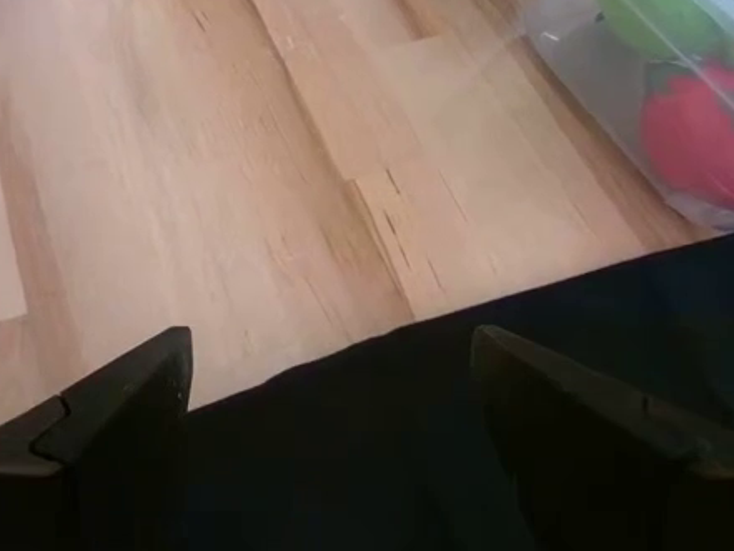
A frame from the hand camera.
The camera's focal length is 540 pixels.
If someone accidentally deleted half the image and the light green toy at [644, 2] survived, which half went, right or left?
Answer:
Left
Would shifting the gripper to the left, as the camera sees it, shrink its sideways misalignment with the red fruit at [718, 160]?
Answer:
No
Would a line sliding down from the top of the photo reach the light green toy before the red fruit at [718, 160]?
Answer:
Yes
